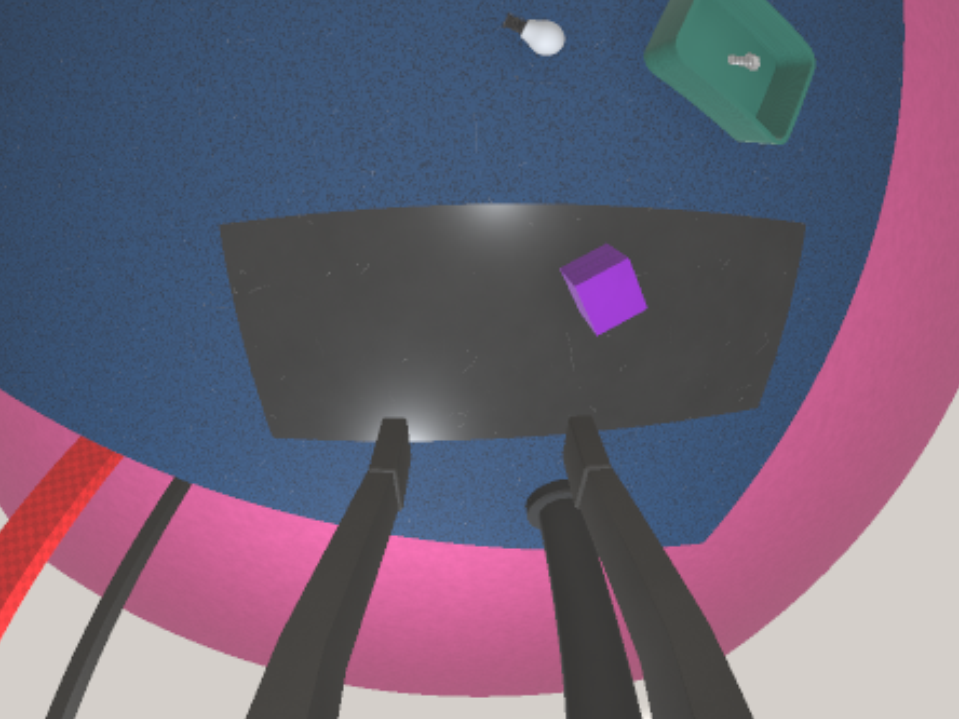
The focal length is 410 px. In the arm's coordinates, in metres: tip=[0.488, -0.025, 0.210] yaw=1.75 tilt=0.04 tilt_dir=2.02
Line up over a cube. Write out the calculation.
Cube: pixel (603, 288)
Spot straight below the gripper: (466, 260)
Offset right in the picture ≈ 0.112 m
Offset up in the picture ≈ -0.010 m
Picture right, in the arm's axes = (cos(yaw), sin(yaw)) = (cos(1.75), sin(1.75)) = (-0.178, 0.984)
Picture up, in the arm's axes = (-sin(yaw), cos(yaw)) = (-0.984, -0.178)
Move = offset right × picture right + offset up × picture up = 0.112 × (-0.178, 0.984) + (-0.010) × (-0.984, -0.178) = (-0.010, 0.112) m
New position = tip + move = (0.488, -0.025) + (-0.010, 0.112) = (0.478, 0.087) m
Distance to move = √((-0.010)² + 0.112²) = 0.112 m
Already lined up (within 0.02 m)? 0.112 ≥ 0.02, so no
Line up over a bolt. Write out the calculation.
Bolt: pixel (746, 61)
Spot straight below the gripper: (466, 260)
Offset right in the picture ≈ 0.274 m
Offset up in the picture ≈ 0.213 m
Picture right, in the arm's axes = (cos(yaw), sin(yaw)) = (cos(1.75), sin(1.75)) = (-0.178, 0.984)
Picture up, in the arm's axes = (-sin(yaw), cos(yaw)) = (-0.984, -0.178)
Move = offset right × picture right + offset up × picture up = 0.274 × (-0.178, 0.984) + 0.213 × (-0.984, -0.178) = (-0.258, 0.232) m
New position = tip + move = (0.488, -0.025) + (-0.258, 0.232) = (0.230, 0.207) m
Distance to move = √((-0.258)² + 0.232²) = 0.347 m
Already lined up (within 0.02 m)? 0.347 ≥ 0.02, so no
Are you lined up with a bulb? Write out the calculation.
Bulb: pixel (536, 33)
Spot straight below the gripper: (466, 260)
Offset right in the picture ≈ 0.057 m
Offset up in the picture ≈ 0.198 m
Picture right, in the arm's axes = (cos(yaw), sin(yaw)) = (cos(1.75), sin(1.75)) = (-0.178, 0.984)
Picture up, in the arm's axes = (-sin(yaw), cos(yaw)) = (-0.984, -0.178)
Move = offset right × picture right + offset up × picture up = 0.057 × (-0.178, 0.984) + 0.198 × (-0.984, -0.178) = (-0.205, 0.021) m
New position = tip + move = (0.488, -0.025) + (-0.205, 0.021) = (0.283, -0.004) m
Distance to move = √((-0.205)² + 0.021²) = 0.206 m
Lined up (within 0.02 m)? 0.206 ≥ 0.02, so no
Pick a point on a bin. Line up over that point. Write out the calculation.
Bin: pixel (722, 37)
Spot straight below the gripper: (466, 260)
Offset right in the picture ≈ 0.254 m
Offset up in the picture ≈ 0.236 m
Picture right, in the arm's axes = (cos(yaw), sin(yaw)) = (cos(1.75), sin(1.75)) = (-0.178, 0.984)
Picture up, in the arm's axes = (-sin(yaw), cos(yaw)) = (-0.984, -0.178)
Move = offset right × picture right + offset up × picture up = 0.254 × (-0.178, 0.984) + 0.236 × (-0.984, -0.178) = (-0.277, 0.208) m
New position = tip + move = (0.488, -0.025) + (-0.277, 0.208) = (0.211, 0.183) m
Distance to move = √((-0.277)² + 0.208²) = 0.346 m
Already lined up (within 0.02 m)? 0.346 ≥ 0.02, so no
